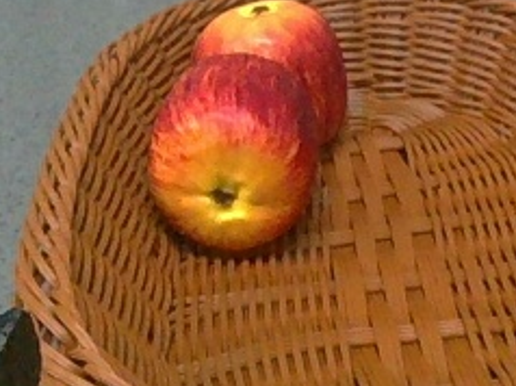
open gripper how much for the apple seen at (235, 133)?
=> 63 mm.
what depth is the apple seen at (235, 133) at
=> 310 mm.
